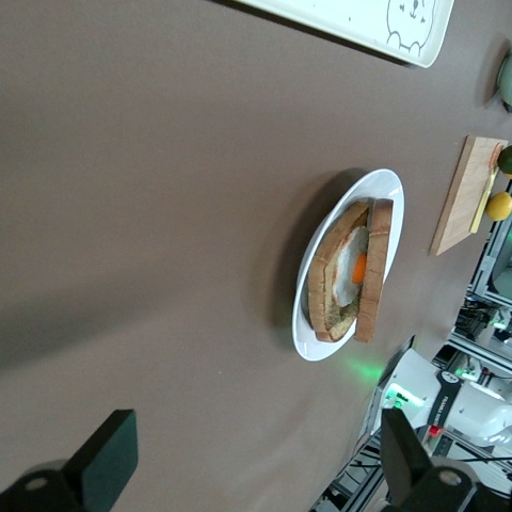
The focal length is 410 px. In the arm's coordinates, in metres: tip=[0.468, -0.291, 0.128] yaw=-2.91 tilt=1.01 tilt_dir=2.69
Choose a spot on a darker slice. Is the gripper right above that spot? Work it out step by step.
Darker slice: at (320, 293)
Spot straight below the gripper: (82, 285)
Gap right in the picture ≈ 0.191 m
Gap up in the picture ≈ -0.124 m
Picture right, in the arm's axes = (cos(yaw), sin(yaw)) = (cos(-2.91), sin(-2.91)) = (-0.973, -0.230)
Picture up, in the arm's axes = (-sin(yaw), cos(yaw)) = (0.230, -0.973)
Move = gap right × picture right + gap up × picture up = 0.191 × (-0.973, -0.230) + (-0.124) × (0.230, -0.973) = (-0.214, 0.077) m
New position = tip + move = (0.468, -0.291) + (-0.214, 0.077) = (0.254, -0.214) m
Length of the move = √((-0.214)² + 0.077²) = 0.227 m
Lined up (within 0.02 m)? 0.227 ≥ 0.02, so no
